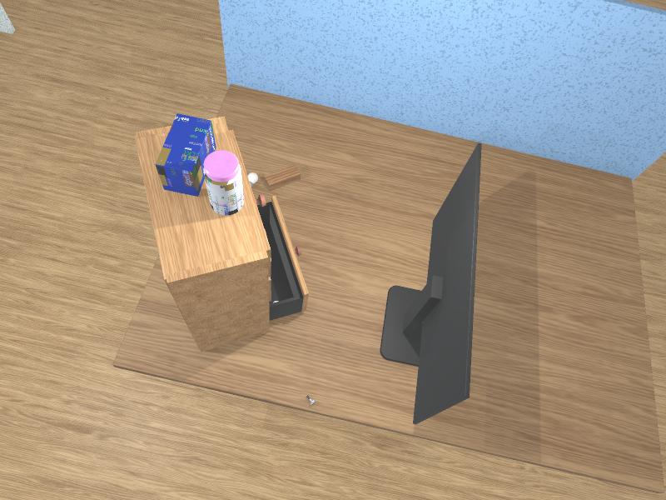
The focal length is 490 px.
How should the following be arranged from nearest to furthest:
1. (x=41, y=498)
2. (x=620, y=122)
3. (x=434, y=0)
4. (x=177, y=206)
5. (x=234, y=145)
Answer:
(x=177, y=206) < (x=234, y=145) < (x=434, y=0) < (x=620, y=122) < (x=41, y=498)

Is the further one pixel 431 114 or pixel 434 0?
pixel 431 114

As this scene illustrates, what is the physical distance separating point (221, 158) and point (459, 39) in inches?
34.48

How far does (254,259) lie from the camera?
89.8cm

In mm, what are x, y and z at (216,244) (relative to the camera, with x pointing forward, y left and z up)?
(903, 216, 10)

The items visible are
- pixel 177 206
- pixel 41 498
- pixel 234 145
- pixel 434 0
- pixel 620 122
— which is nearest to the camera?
pixel 177 206

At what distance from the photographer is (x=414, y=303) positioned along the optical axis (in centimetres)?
127.0

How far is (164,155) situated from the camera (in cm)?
88.1

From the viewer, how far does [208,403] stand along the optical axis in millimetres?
1848

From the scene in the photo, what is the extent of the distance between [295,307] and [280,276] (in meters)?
0.123

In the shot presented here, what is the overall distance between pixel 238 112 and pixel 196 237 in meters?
0.858

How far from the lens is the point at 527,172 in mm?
1662

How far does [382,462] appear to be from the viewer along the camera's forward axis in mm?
1823

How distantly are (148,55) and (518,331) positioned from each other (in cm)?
232.5

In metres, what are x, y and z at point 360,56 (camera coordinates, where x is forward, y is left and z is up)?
(1.483, -0.083, 0.591)

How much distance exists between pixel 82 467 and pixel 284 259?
110.8 centimetres

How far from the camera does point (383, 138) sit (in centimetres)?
165.8

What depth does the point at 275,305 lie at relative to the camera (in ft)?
4.004

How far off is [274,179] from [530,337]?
2.908 ft

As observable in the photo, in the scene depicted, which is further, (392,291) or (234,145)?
(392,291)

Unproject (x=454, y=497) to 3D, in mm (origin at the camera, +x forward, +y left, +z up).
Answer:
(1796, -451, -912)

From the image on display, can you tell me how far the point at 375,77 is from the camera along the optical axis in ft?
5.057

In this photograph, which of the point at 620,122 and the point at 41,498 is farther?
the point at 41,498
